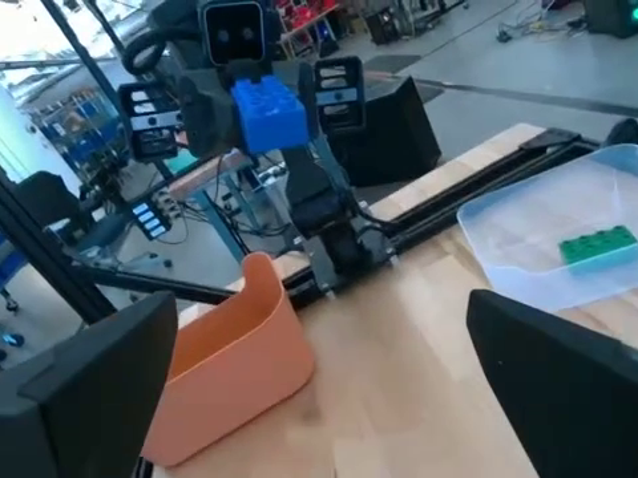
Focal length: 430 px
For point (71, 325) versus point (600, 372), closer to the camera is point (600, 372).
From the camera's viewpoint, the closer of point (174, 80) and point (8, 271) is point (174, 80).
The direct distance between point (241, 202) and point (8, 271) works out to 231.5 cm.
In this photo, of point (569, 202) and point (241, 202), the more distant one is point (241, 202).
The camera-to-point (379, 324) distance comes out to 54.6 cm.
